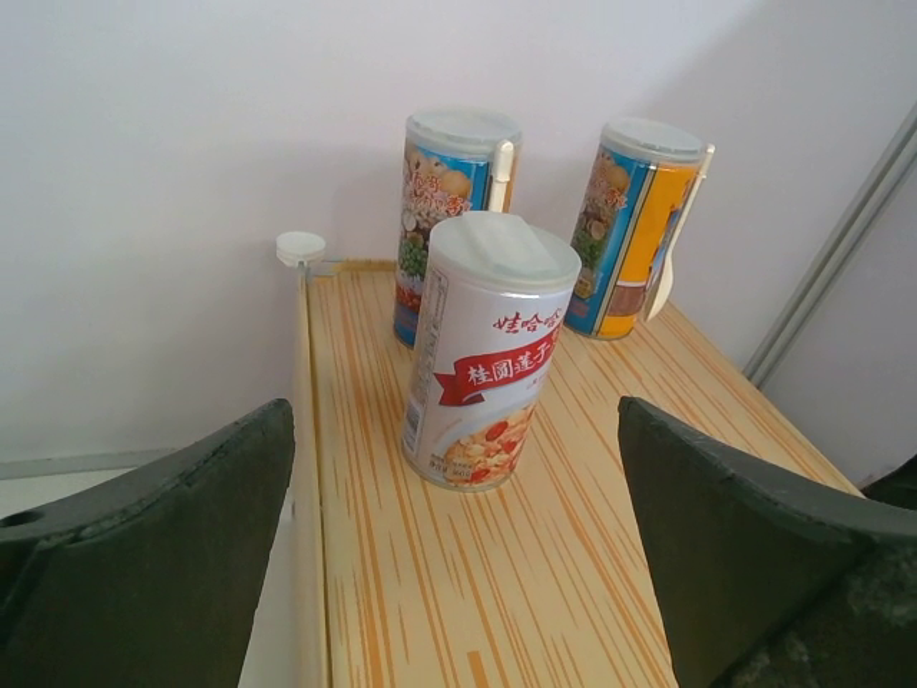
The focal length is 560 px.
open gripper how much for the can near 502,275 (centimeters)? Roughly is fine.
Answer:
Something like 6 cm.
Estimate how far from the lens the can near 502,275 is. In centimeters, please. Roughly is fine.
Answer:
I'd say 22 cm.
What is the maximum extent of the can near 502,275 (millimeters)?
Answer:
I'd say 134 mm.
